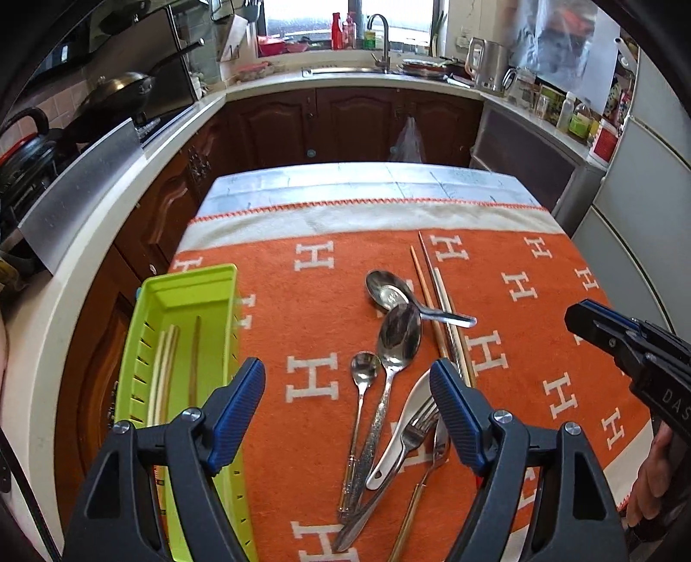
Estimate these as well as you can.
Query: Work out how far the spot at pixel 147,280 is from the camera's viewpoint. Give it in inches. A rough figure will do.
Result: 9 inches, roughly.
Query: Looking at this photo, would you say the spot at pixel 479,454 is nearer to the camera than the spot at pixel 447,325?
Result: yes
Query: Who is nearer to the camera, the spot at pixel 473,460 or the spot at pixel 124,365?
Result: The spot at pixel 473,460, it seems.
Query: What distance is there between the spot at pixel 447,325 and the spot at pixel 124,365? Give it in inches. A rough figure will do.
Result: It's about 13 inches.
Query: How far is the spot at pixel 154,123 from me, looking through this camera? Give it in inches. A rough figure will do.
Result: I'd estimate 21 inches.
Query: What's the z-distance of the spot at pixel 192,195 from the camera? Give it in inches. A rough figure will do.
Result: I'd estimate 23 inches.
